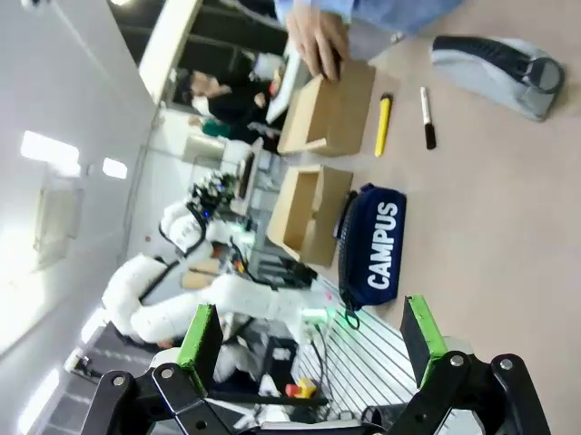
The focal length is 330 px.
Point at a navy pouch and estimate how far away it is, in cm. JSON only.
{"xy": [369, 226], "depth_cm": 55.7}
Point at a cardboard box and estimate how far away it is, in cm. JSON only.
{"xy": [320, 180], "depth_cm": 77.8}
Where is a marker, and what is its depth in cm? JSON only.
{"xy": [386, 99], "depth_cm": 67.0}
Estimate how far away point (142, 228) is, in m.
5.525
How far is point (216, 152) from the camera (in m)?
5.647
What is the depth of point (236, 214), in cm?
269.3
